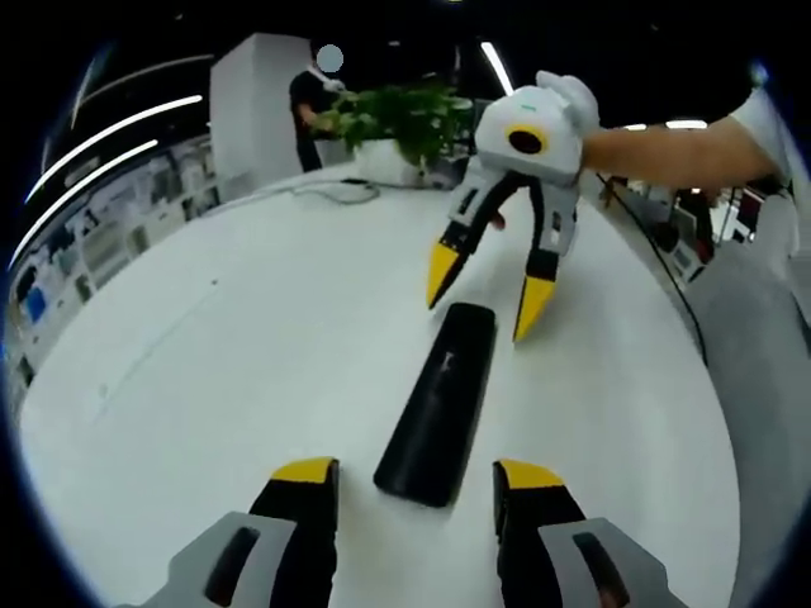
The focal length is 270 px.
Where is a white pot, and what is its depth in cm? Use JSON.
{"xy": [380, 161], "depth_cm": 58.5}
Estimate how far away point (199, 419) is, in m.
0.135
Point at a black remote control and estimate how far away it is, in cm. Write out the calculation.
Pixel: (439, 403)
Opposite edges: (412, 392), (479, 414)
Size in pixels = √((479 - 412)² + (414 - 392)²) = 71 px
True size ≈ 4.2 cm
Depth = focal length · true size / size in pixels = 270 · 4.2 / 71 = 16.0 cm
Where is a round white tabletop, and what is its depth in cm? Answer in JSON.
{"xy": [228, 367], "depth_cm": 17.4}
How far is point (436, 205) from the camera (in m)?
0.495
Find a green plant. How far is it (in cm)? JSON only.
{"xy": [399, 117], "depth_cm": 44.6}
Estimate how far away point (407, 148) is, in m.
0.528
